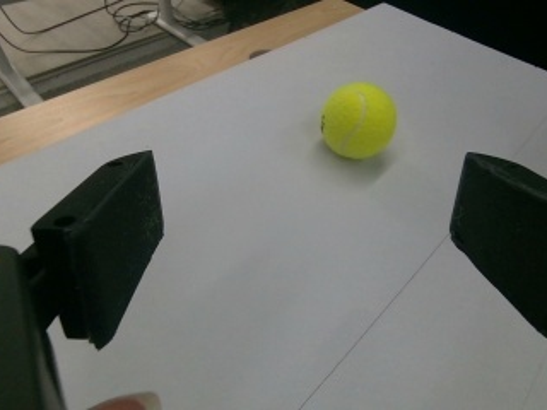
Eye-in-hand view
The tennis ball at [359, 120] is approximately 2.4 inches in width.
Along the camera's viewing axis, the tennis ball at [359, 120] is 11.9 inches out.
